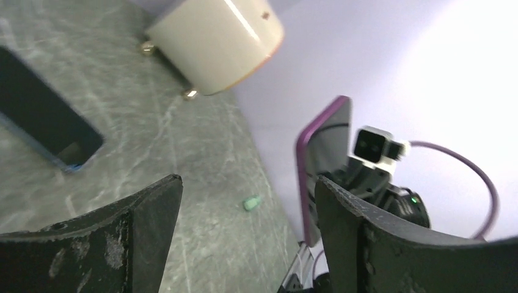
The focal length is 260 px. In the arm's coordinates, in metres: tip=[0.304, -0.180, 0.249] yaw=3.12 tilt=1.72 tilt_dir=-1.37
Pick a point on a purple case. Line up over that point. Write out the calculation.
Purple case: pixel (311, 235)
Spot straight below the gripper: (25, 289)
Offset right in the image ≈ 0.122 m
Offset up in the image ≈ 0.043 m
Image right, in the arm's axes = (cos(yaw), sin(yaw)) = (cos(3.12), sin(3.12)) = (-1.000, 0.022)
Image up, in the arm's axes = (-sin(yaw), cos(yaw)) = (-0.022, -1.000)
Move = offset right × image right + offset up × image up = 0.122 × (-1.000, 0.022) + 0.043 × (-0.022, -1.000) = (-0.123, -0.040) m
New position = tip + move = (0.304, -0.180) + (-0.123, -0.040) = (0.181, -0.220) m
Length of the move = √((-0.123)² + (-0.040)²) = 0.129 m
Lined up before the move (within 0.02 m)? 0.129 ≥ 0.02, so no
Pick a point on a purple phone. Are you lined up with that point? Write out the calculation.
Purple phone: pixel (322, 141)
Spot straight below the gripper: (25, 289)
Offset right in the image ≈ 0.038 m
Offset up in the image ≈ 0.053 m
Image right, in the arm's axes = (cos(yaw), sin(yaw)) = (cos(3.12), sin(3.12)) = (-1.000, 0.022)
Image up, in the arm's axes = (-sin(yaw), cos(yaw)) = (-0.022, -1.000)
Move = offset right × image right + offset up × image up = 0.038 × (-1.000, 0.022) + 0.053 × (-0.022, -1.000) = (-0.039, -0.052) m
New position = tip + move = (0.304, -0.180) + (-0.039, -0.052) = (0.265, -0.232) m
Length of the move = √((-0.039)² + (-0.052)²) = 0.065 m
Lined up (within 0.02 m)? 0.065 ≥ 0.02, so no
